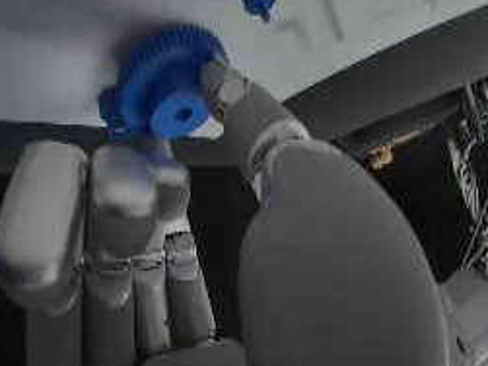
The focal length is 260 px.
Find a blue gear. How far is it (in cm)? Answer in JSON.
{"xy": [156, 90], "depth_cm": 11.6}
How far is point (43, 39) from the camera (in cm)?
8.7
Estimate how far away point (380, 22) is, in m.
0.138
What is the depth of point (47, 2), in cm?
7.3
